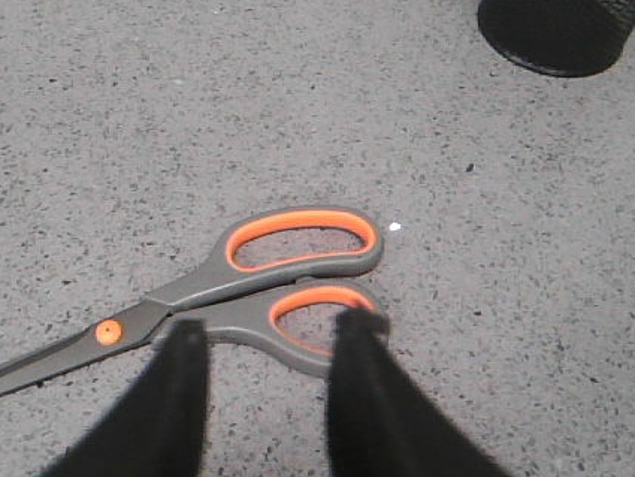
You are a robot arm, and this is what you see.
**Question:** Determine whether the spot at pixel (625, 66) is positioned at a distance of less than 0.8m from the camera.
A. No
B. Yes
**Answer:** B.

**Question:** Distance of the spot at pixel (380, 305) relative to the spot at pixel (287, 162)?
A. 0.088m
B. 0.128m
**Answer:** A.

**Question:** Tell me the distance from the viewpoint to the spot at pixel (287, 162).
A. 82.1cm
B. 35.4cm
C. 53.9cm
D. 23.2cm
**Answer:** B.

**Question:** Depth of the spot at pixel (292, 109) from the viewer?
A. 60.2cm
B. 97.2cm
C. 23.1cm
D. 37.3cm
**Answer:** D.

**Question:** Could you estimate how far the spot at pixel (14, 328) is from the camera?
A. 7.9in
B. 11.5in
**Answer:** B.

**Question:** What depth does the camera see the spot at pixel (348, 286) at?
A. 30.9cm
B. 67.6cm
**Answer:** A.

